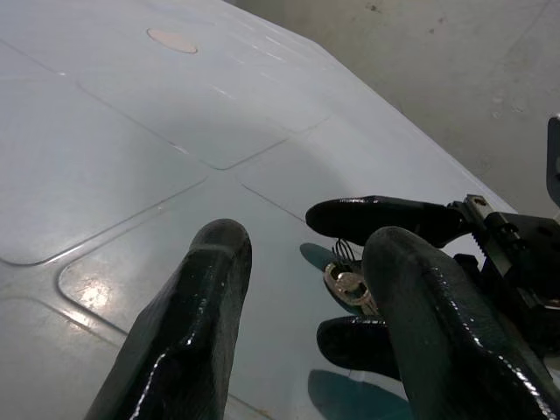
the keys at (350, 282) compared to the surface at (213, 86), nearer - the keys at (350, 282)
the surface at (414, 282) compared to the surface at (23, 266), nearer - the surface at (414, 282)
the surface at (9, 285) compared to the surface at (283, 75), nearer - the surface at (9, 285)
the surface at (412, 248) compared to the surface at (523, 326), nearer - the surface at (412, 248)
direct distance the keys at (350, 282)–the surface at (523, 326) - 7.4cm
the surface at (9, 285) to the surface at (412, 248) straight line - 11.3cm
